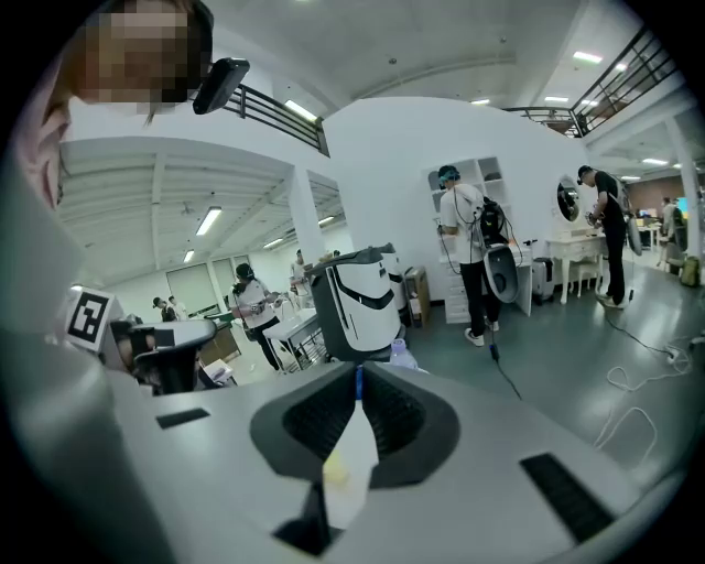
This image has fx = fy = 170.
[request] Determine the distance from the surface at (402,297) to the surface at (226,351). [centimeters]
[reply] 324.7 cm
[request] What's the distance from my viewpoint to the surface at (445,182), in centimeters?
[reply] 122.9 cm
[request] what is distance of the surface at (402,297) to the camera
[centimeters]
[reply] 196.8 cm
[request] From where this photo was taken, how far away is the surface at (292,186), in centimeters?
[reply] 181.6 cm
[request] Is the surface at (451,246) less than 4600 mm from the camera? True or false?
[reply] True
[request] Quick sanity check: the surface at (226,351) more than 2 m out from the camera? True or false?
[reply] True
